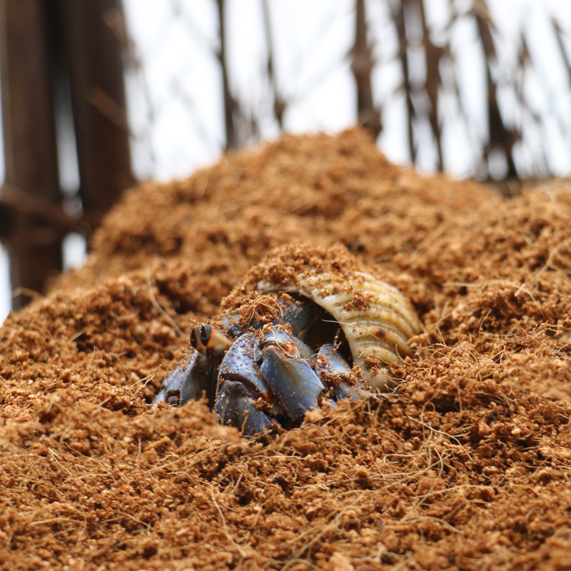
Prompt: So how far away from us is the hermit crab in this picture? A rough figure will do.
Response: Around 19 cm.

